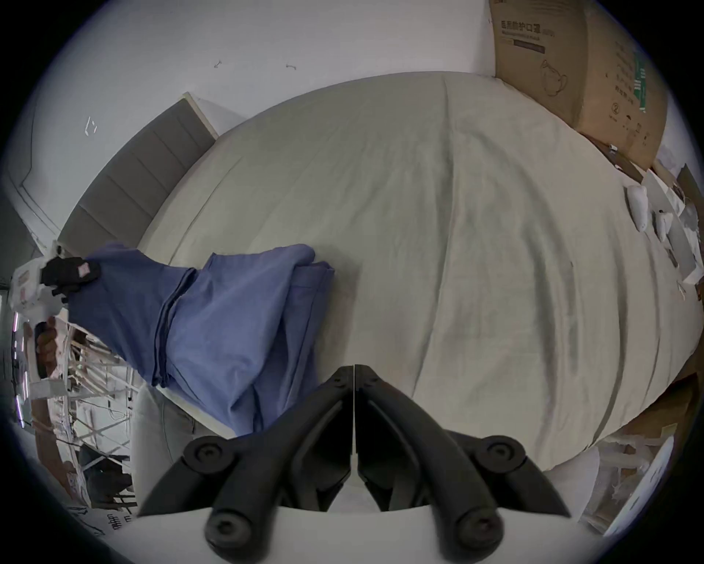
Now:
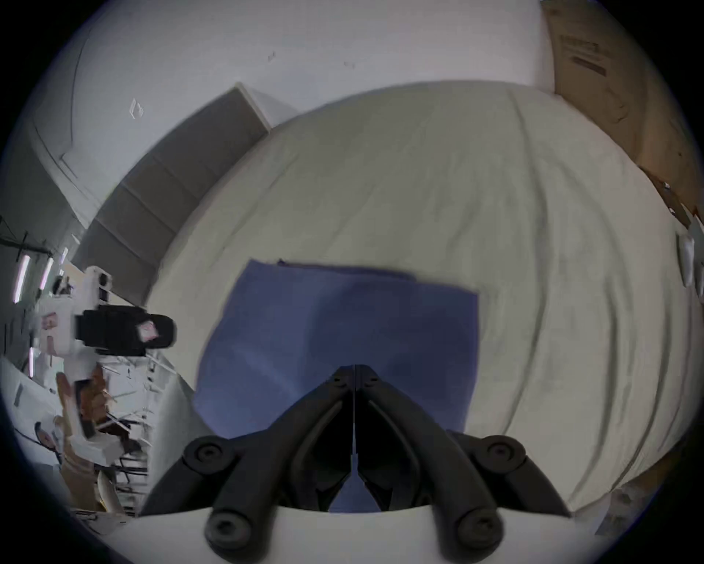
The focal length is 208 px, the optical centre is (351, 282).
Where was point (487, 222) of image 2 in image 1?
[391, 192]
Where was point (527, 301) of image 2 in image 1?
[428, 253]
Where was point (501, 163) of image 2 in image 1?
[414, 140]
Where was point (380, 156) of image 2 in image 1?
[304, 152]
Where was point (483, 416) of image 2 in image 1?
[393, 364]
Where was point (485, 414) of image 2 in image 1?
[394, 362]
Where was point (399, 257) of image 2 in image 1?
[309, 234]
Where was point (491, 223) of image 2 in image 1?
[395, 192]
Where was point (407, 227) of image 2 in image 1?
[319, 208]
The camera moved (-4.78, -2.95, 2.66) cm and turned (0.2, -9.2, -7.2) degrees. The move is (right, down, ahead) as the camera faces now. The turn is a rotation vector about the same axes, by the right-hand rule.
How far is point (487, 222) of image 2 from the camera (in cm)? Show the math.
Same point in image 1: (391, 192)
Lens distortion: too large to triangulate
Depth ≈ 17.5 cm
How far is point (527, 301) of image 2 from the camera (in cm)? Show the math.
Same point in image 1: (428, 253)
Lens distortion: too large to triangulate
Depth ≈ 12.9 cm
